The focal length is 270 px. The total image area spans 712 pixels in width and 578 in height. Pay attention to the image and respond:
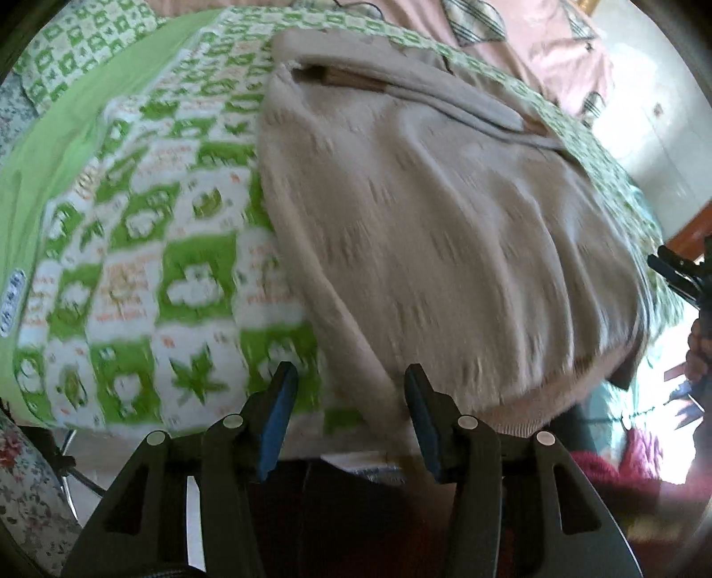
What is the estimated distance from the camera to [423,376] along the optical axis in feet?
0.337

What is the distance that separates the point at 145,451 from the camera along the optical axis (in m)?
0.055

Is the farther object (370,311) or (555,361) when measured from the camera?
(555,361)

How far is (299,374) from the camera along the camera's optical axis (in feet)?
0.398

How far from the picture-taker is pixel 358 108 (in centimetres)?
19.6

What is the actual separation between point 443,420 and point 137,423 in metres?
0.134

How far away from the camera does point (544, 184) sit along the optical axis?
240mm

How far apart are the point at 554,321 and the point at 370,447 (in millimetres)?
155

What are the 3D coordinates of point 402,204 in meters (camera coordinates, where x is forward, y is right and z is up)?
(0.158, 0.032, 0.058)

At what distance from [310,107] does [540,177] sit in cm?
26.9

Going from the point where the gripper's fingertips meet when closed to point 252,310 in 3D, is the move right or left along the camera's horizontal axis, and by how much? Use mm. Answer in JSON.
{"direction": "left", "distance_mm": 45}

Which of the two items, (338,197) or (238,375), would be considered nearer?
(238,375)

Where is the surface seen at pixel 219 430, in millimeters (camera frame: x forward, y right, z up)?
(68, -39, -39)

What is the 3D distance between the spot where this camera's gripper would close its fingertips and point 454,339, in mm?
58

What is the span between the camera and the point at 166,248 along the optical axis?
0.118 m

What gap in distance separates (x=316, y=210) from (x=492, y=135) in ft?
0.960

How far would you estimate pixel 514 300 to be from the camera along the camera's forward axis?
0.152 m

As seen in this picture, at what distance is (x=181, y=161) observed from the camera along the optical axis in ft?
0.462

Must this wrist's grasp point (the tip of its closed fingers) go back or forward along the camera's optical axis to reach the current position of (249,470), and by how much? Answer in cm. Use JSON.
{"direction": "back", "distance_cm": 7.0}

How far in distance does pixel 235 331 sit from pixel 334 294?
0.049 meters

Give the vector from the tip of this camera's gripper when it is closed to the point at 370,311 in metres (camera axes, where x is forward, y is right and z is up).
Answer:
(0.003, 0.010, 0.029)

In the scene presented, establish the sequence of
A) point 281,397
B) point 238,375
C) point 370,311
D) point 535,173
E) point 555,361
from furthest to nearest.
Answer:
point 535,173
point 555,361
point 370,311
point 238,375
point 281,397

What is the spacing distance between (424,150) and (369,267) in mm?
128

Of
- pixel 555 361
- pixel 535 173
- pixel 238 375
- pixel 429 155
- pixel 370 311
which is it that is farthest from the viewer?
pixel 535 173

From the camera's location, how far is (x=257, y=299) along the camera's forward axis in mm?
123

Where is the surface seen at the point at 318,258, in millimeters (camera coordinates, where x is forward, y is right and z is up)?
(136, -16, 20)

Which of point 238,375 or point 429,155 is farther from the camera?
point 429,155
